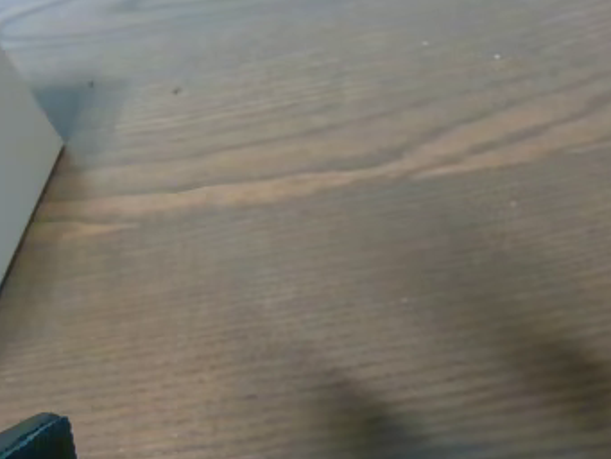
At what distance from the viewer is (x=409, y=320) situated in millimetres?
230

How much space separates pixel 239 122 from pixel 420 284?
155 millimetres

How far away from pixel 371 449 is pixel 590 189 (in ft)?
0.507

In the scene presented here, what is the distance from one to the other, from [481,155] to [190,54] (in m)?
0.216

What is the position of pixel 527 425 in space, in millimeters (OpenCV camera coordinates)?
(77, 68, 192)

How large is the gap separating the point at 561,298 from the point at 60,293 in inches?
8.74

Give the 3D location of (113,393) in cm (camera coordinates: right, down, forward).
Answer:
(-7.6, 6.6, 23.4)

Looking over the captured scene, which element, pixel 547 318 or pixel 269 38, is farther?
pixel 269 38

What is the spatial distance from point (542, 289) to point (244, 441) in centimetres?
13.0

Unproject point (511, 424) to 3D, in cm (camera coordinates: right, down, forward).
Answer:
(7.1, 6.7, 19.4)

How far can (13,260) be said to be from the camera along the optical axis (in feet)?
0.978

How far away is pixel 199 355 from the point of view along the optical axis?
238 mm

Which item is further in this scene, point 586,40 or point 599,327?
point 586,40

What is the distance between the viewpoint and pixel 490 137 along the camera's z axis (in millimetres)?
293

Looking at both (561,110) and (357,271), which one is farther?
(561,110)

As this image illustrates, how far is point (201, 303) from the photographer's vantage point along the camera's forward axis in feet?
0.840

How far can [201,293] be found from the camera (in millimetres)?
261

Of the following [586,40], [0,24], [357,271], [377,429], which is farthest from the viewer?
[0,24]

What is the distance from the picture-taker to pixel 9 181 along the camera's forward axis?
0.302m

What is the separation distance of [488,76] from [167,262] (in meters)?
0.203

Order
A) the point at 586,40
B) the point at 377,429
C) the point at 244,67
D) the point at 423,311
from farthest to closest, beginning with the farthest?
the point at 244,67 → the point at 586,40 → the point at 423,311 → the point at 377,429

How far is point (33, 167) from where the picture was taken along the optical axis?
1.059 ft

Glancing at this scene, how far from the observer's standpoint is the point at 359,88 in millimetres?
341
